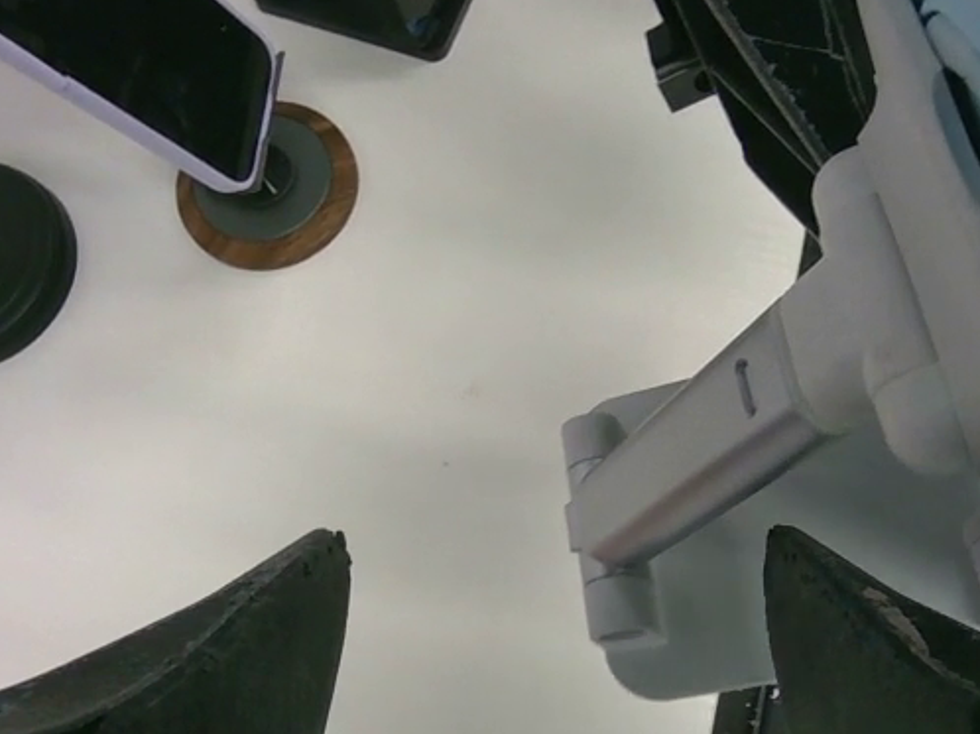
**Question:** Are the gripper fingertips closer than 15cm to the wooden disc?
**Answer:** No

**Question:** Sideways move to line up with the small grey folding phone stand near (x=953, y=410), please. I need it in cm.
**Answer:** 4.3 right

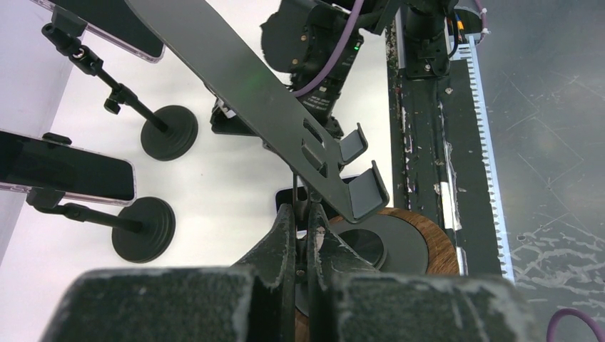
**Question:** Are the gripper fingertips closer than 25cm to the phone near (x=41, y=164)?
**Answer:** No

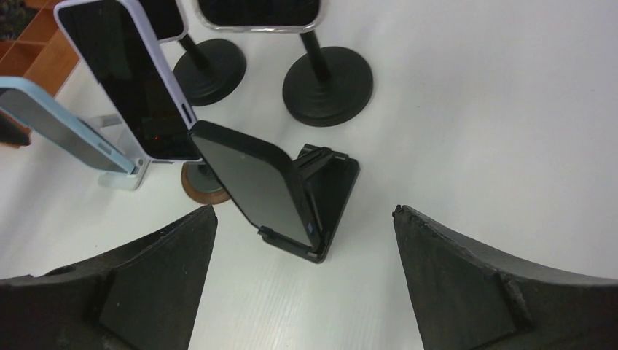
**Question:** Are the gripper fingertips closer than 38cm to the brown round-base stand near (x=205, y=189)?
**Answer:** Yes

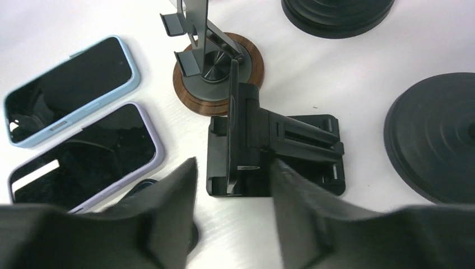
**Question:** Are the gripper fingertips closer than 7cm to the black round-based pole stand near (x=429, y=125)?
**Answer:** No

